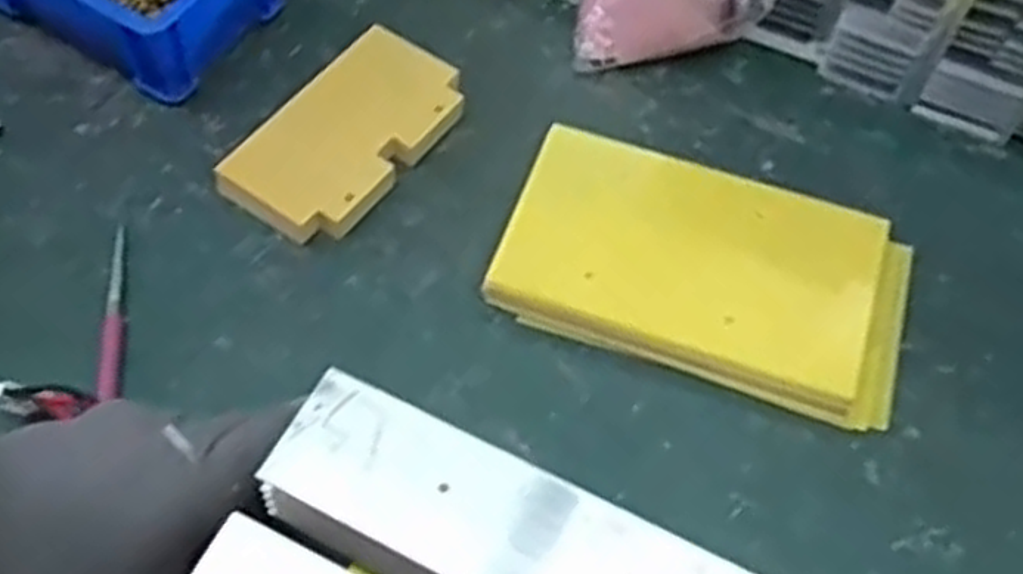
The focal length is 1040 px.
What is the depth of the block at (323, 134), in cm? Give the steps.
Edges: (260, 218), (439, 58)
Actual size ≈ 11.6 cm
Size in the image = √((439 - 260)² + (218 - 58)²) = 240 px
Distance = focal length × actual size / size in the image = 1040 × 11.6 / 240 = 50.3 cm
